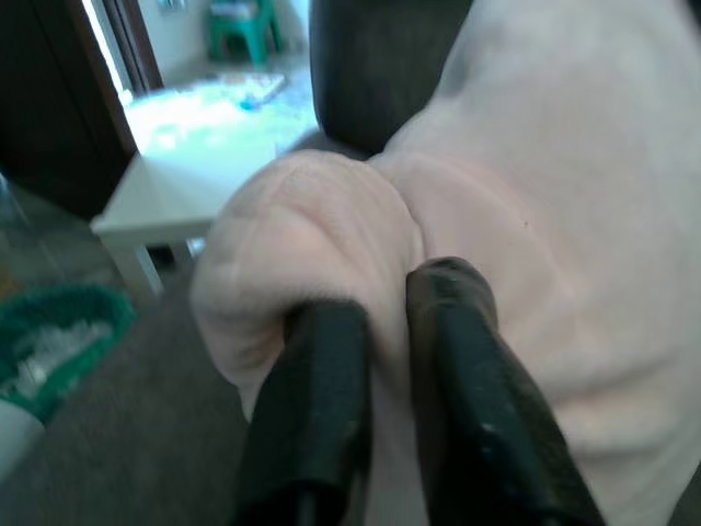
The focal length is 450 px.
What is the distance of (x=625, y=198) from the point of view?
0.131m

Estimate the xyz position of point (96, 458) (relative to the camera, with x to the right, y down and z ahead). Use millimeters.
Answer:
(-137, 108, 233)

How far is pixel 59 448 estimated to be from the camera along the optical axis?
0.242m

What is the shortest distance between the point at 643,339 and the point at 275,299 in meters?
0.100

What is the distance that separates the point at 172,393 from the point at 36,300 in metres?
0.745

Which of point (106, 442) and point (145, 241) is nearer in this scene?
point (106, 442)

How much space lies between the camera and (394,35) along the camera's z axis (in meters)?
0.489

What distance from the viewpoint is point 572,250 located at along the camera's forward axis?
120 mm

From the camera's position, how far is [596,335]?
0.112 meters

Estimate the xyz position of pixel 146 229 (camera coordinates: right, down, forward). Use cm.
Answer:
(-39.4, -5.1, 83.6)

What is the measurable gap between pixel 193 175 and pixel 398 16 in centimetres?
60.7

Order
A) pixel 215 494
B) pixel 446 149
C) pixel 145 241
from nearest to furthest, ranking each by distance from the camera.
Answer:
pixel 446 149
pixel 215 494
pixel 145 241

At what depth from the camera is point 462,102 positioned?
0.559ft

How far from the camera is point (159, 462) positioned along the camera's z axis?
23.1 centimetres

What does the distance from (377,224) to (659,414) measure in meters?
0.092

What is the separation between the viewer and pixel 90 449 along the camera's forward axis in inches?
9.35

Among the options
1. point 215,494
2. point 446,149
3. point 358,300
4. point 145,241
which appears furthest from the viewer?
point 145,241

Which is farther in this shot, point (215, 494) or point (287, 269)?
point (215, 494)

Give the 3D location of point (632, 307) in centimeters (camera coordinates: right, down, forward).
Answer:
(7.5, 1.4, 11.8)

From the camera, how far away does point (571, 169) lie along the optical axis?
0.134 meters

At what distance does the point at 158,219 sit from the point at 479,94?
2.584ft

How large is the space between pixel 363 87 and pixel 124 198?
604mm

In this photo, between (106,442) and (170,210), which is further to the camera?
(170,210)
